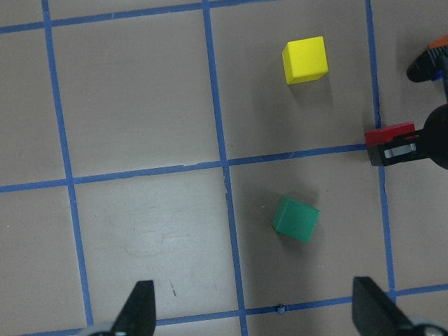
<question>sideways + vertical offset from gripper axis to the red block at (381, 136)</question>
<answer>19.8 cm to the right, then 7.0 cm up.</answer>
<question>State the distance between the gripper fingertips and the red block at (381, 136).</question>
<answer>36.2 cm.</answer>
